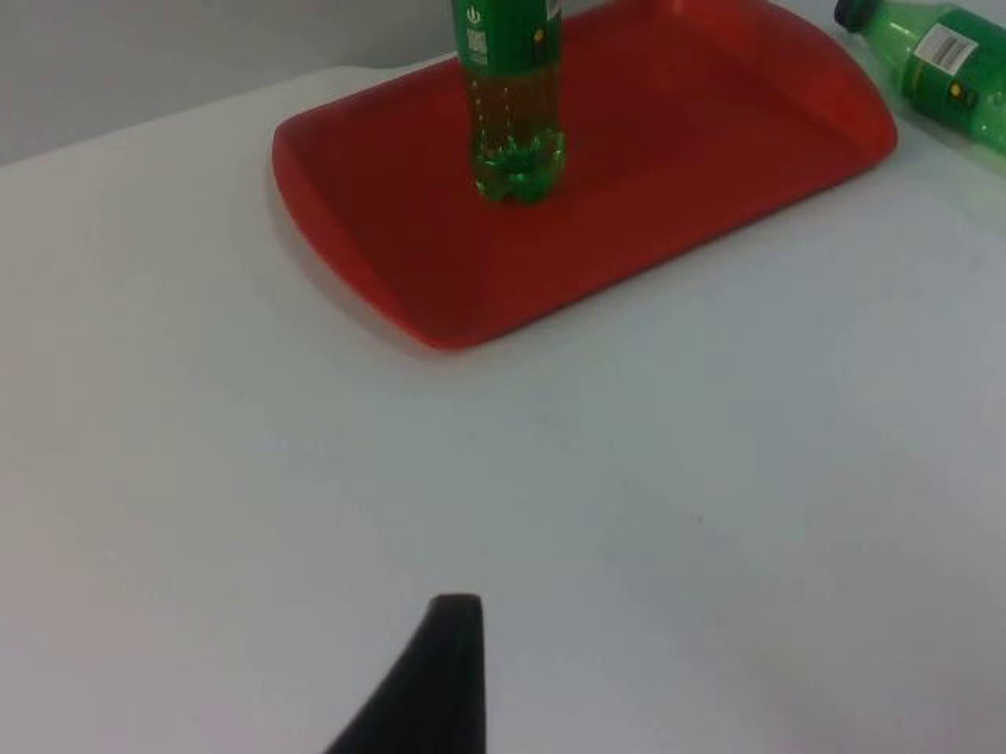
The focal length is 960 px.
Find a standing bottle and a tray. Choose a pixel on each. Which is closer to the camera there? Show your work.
Standing bottle: at (514, 110), depth ≈ 56.6 cm
Tray: at (708, 142), depth ≈ 64.9 cm
Depths: 56.6 < 64.9
Answer: standing bottle
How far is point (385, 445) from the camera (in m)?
0.50
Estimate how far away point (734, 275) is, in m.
0.57
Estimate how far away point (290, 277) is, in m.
0.59
